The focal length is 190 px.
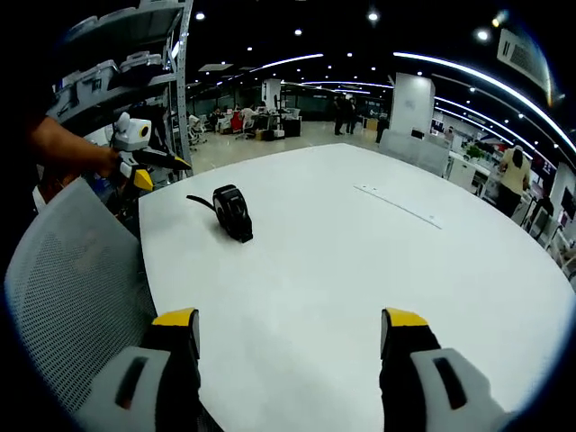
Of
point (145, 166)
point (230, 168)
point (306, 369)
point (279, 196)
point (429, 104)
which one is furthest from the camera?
point (429, 104)

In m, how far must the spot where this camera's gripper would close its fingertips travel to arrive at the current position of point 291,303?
0.128

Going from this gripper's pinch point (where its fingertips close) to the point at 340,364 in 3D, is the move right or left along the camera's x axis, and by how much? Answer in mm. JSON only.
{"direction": "right", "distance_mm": 53}

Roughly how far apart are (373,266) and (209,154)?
3961 mm

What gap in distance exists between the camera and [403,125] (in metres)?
4.433

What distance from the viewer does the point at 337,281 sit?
277mm

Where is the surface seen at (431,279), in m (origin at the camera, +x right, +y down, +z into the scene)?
(0.255, 0.103, 0.267)

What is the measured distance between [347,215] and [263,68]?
6685 mm

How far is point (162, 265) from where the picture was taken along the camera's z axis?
282mm

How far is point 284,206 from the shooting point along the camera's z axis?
0.455 metres

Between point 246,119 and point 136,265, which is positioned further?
point 246,119

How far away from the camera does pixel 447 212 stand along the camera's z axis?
0.471m

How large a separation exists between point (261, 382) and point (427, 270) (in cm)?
32.8

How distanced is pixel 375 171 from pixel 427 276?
55.7cm

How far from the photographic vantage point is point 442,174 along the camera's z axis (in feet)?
2.778

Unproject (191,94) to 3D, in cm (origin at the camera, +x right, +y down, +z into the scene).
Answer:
(-332.6, -424.9, 461.4)

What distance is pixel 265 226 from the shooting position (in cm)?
38.7

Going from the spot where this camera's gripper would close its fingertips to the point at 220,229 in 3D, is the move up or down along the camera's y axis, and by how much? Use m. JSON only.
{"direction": "up", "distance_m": 0.047}

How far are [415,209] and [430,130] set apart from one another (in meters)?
6.122

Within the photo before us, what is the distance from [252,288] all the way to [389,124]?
6.262m

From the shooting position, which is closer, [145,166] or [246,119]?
[145,166]

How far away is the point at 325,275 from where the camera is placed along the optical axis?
28.6cm

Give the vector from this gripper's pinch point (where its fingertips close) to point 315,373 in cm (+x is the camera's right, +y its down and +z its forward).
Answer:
(2.3, 10.7, 3.8)

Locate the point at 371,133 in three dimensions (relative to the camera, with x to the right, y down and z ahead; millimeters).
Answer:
(2522, -2823, 5177)

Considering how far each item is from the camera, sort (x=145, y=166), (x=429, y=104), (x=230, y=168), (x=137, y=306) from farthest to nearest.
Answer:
(x=429, y=104)
(x=230, y=168)
(x=145, y=166)
(x=137, y=306)

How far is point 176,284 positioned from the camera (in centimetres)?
25.3

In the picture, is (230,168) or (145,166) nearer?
(145,166)
